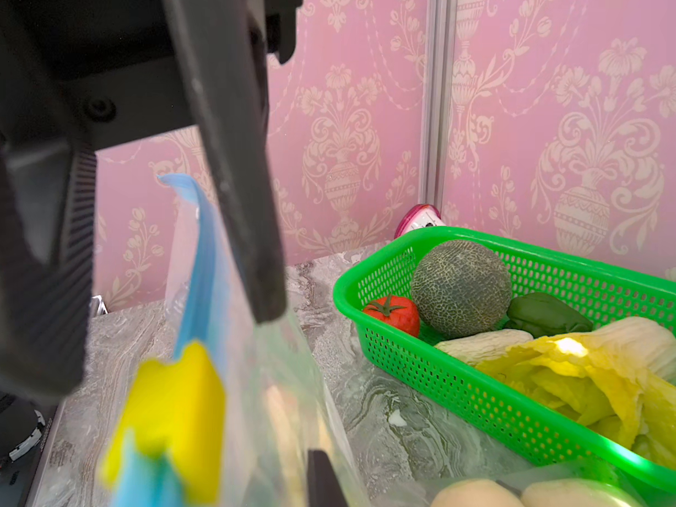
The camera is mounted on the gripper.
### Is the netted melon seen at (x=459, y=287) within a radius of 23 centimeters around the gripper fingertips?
nope

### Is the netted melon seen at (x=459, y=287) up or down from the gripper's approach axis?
down

